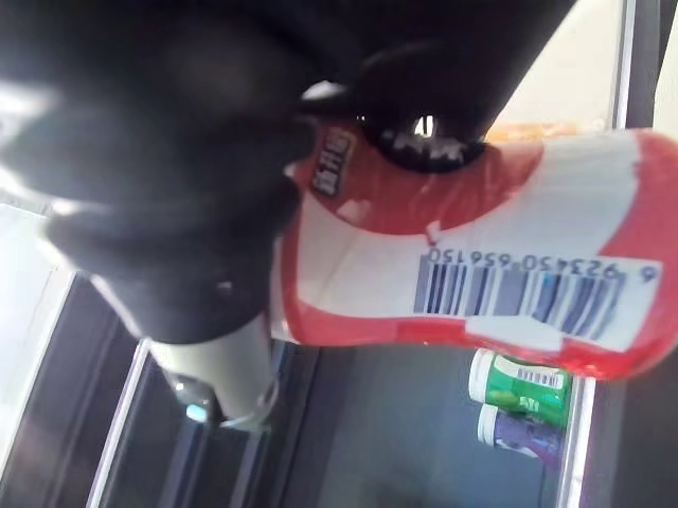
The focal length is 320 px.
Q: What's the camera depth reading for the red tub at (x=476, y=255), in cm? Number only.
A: 7.4
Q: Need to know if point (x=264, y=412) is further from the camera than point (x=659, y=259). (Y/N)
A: Y
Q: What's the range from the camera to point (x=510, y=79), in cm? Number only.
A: 6.9
